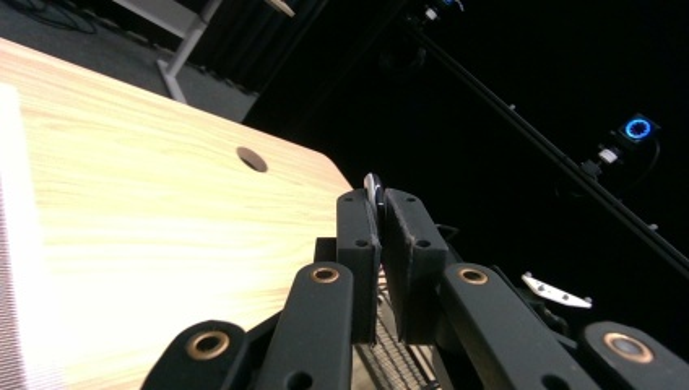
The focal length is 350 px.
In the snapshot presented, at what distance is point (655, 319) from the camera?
100.1 centimetres

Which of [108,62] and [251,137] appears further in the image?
[108,62]

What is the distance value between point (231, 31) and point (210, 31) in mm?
129

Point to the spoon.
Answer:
(372, 189)

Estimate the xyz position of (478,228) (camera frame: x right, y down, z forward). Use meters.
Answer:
(0.496, 0.122, 1.304)

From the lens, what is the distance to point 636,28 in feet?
3.618

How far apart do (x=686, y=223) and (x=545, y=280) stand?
0.402 metres

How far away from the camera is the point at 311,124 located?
1712 mm

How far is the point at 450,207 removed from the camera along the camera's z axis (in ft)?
4.495

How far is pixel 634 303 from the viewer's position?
3.381 ft

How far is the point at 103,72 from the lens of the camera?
1595mm

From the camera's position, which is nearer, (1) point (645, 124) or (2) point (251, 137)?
(2) point (251, 137)

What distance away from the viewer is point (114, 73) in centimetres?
164.8

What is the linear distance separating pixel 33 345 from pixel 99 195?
0.402ft

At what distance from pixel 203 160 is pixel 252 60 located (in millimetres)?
2279

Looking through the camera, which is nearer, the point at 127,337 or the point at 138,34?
the point at 127,337

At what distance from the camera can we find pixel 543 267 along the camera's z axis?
1.173m

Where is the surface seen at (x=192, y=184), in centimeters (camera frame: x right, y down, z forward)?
(-15.3, -1.1, 35.5)
